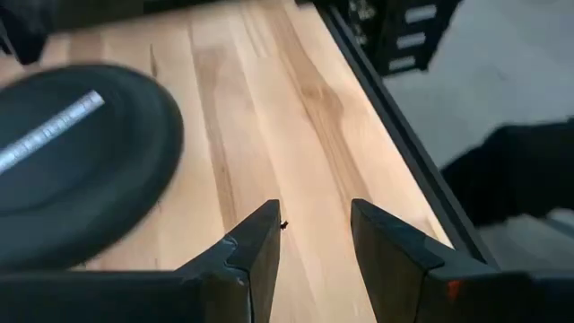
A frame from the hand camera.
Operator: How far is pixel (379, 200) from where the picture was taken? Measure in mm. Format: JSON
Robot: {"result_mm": 208}
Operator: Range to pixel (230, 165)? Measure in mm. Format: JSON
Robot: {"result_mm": 226}
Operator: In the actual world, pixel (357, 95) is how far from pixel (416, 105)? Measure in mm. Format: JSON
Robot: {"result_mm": 1089}
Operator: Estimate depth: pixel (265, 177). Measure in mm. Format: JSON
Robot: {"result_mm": 219}
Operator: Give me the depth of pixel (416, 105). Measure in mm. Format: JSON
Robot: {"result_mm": 1224}
